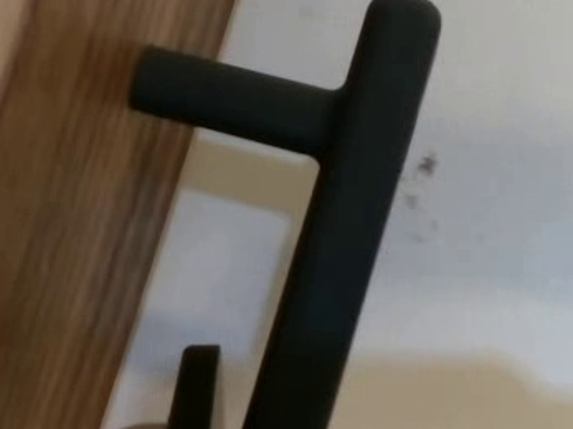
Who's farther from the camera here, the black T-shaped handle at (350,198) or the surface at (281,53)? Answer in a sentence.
Comparing the black T-shaped handle at (350,198) with the surface at (281,53), the object at greater depth is the surface at (281,53).
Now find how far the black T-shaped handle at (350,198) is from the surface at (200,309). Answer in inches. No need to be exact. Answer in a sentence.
The vector from the surface at (200,309) to the black T-shaped handle at (350,198) has a length of 4 inches.
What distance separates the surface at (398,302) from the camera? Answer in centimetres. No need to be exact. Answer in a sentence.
The z-distance from the camera to the surface at (398,302) is 25 centimetres.
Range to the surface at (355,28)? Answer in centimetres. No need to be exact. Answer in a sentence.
The surface at (355,28) lies at roughly 27 centimetres from the camera.
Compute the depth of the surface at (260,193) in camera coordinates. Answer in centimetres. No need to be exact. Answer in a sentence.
The distance between the lens and the surface at (260,193) is 26 centimetres.
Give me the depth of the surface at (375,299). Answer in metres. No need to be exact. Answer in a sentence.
The z-distance from the camera to the surface at (375,299) is 0.25 metres.
